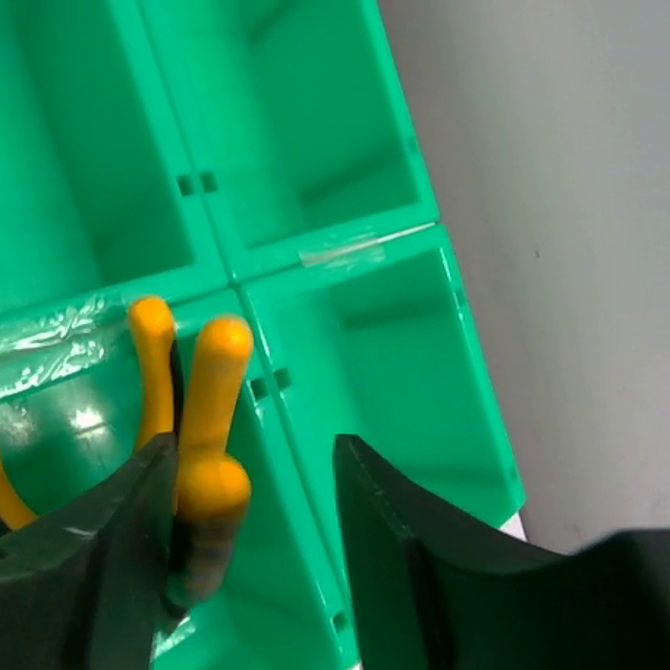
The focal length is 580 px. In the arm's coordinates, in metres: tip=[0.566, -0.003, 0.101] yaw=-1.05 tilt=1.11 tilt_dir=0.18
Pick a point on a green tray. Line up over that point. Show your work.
Green tray: pixel (285, 88)
Going straight down, the gripper lands at: (111, 448)
Gap right in the picture ~ 0.073 m
Gap up in the picture ~ 0.175 m
Picture right, in the arm's axes = (cos(yaw), sin(yaw)) = (cos(-1.05), sin(-1.05)) = (0.498, -0.867)
Picture up, in the arm's axes = (-sin(yaw), cos(yaw)) = (0.867, 0.498)
Move = gap right * picture right + gap up * picture up = 0.073 * (0.498, -0.867) + 0.175 * (0.867, 0.498) = (0.188, 0.024) m
Goal = tip + move = (0.566, -0.003) + (0.188, 0.024) = (0.754, 0.021) m
Length of the move = sqrt(0.188**2 + 0.024**2) = 0.190 m
Lined up before moving (within 0.02 m)? 0.190 >= 0.02, so no
